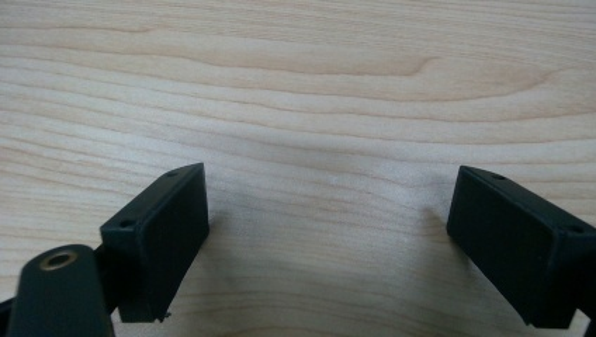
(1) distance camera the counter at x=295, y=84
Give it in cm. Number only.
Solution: 13.4
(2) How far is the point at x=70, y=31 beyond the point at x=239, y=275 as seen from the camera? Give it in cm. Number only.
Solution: 4.2
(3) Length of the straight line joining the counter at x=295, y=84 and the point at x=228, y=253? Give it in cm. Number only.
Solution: 7.5
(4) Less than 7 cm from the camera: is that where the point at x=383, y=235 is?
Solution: no
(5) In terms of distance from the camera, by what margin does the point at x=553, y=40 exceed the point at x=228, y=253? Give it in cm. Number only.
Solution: 3.2
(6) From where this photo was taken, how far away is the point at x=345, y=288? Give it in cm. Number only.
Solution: 10.6
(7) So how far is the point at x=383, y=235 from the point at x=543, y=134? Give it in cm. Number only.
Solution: 7.9
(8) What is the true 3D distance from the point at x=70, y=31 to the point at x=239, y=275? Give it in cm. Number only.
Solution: 14.6
